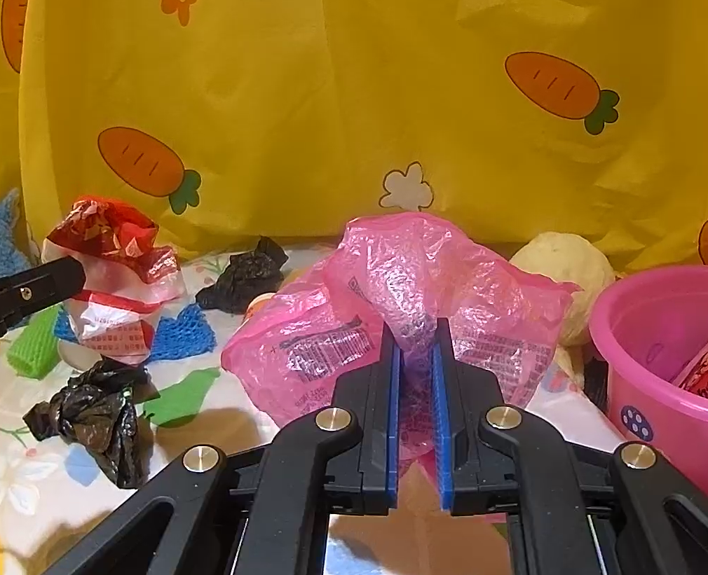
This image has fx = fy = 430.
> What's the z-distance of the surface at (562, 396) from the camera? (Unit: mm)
305mm.
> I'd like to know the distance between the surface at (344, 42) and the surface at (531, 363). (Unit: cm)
37.6cm.
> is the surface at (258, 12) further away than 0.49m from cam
No.
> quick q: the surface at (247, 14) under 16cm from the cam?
No.
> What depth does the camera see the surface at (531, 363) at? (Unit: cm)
12.3cm.
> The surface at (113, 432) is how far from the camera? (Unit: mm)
278mm.
